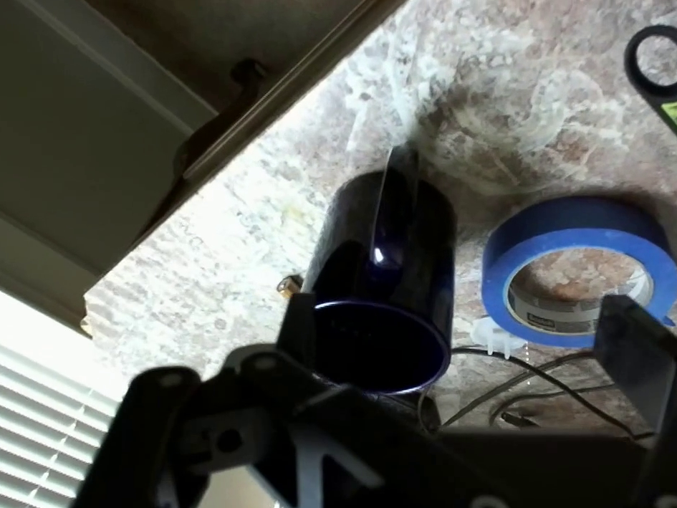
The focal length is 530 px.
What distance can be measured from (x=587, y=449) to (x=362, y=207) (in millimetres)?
204

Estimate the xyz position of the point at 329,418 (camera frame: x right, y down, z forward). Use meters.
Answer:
(-0.001, 0.028, 0.090)

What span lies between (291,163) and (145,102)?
26.82 inches

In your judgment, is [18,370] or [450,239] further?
[18,370]

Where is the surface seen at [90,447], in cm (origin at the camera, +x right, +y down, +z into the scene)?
(-29.1, 22.8, 62.9)

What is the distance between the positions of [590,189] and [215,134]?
525 millimetres

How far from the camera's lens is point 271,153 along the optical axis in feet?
1.012

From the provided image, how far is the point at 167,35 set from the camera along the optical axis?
0.890m

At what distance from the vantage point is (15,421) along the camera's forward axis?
1.925 ft

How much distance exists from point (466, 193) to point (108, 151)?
661mm

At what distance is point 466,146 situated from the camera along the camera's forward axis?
0.912ft

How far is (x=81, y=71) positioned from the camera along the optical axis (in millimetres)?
826

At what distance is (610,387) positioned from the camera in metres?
0.397

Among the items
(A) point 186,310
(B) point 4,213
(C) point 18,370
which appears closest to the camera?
(A) point 186,310

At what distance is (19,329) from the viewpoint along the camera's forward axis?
0.602 m

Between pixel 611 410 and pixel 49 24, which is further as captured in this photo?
pixel 49 24

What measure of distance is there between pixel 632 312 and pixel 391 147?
17.4 centimetres

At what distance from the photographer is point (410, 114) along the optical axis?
27.2 cm

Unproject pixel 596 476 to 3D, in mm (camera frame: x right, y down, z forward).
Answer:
(42, 36, 84)

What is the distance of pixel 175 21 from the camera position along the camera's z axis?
87.0 centimetres

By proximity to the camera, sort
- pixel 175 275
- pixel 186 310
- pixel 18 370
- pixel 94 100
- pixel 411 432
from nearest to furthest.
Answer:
1. pixel 411 432
2. pixel 175 275
3. pixel 186 310
4. pixel 18 370
5. pixel 94 100

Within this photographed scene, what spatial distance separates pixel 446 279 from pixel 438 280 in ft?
0.035

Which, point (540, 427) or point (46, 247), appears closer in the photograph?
point (540, 427)
